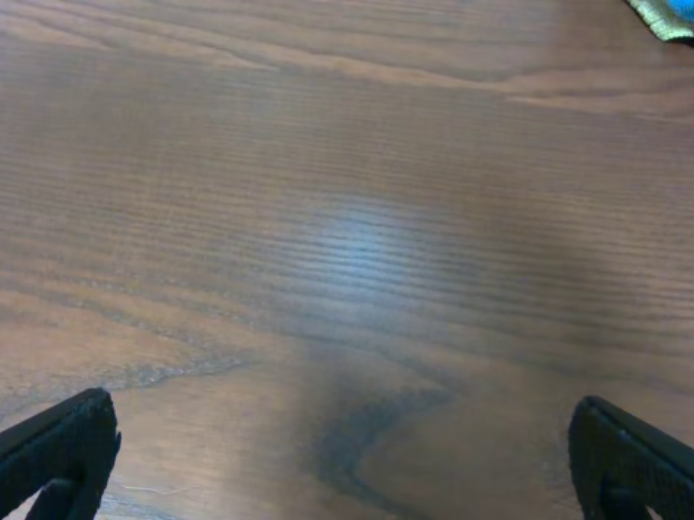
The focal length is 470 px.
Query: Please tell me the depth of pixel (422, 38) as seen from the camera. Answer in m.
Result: 0.308 metres
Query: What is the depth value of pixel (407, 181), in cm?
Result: 24.6 centimetres
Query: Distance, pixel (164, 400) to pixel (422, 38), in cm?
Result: 26.7 centimetres
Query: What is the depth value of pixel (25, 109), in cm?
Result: 26.1 centimetres
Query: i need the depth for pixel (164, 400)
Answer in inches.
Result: 7.3 inches
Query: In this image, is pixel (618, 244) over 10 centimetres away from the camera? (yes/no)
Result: Yes
